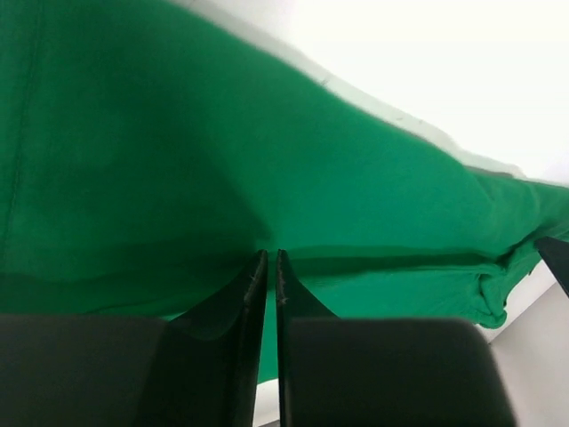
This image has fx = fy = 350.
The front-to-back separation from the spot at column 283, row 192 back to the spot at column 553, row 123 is 9.4 centimeters.
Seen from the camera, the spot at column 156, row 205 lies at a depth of 12.4 centimeters.
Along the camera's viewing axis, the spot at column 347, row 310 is 25.6 centimeters out.
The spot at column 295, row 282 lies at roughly 10.7 centimeters from the camera.
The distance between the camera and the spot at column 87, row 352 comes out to 3.2 centimeters.
